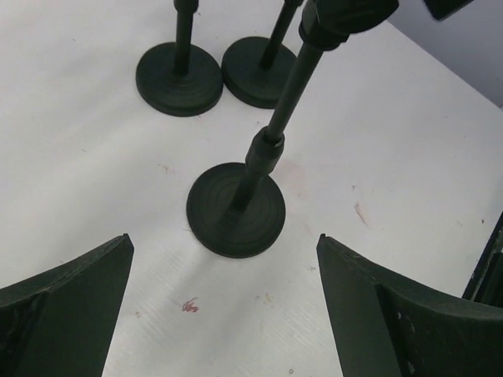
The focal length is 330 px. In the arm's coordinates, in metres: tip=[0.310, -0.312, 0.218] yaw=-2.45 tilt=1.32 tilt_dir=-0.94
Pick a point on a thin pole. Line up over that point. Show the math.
Thin pole: at (287, 14)
Where the gripper would land: (190, 306)
Gap right in the picture ≈ 0.081 m
Gap up in the picture ≈ 0.300 m
Picture right, in the arm's axes = (cos(yaw), sin(yaw)) = (cos(-2.45), sin(-2.45)) = (-0.770, -0.638)
Picture up, in the arm's axes = (-sin(yaw), cos(yaw)) = (0.638, -0.770)
Move = gap right × picture right + gap up × picture up = 0.081 × (-0.770, -0.638) + 0.300 × (0.638, -0.770) = (0.129, -0.283) m
Target = tip + move = (0.310, -0.312) + (0.129, -0.283) = (0.439, -0.595) m
Length of the move = √(0.129² + (-0.283)²) = 0.311 m
Lined up already (within 0.02 m)? 0.311 ≥ 0.02, so no
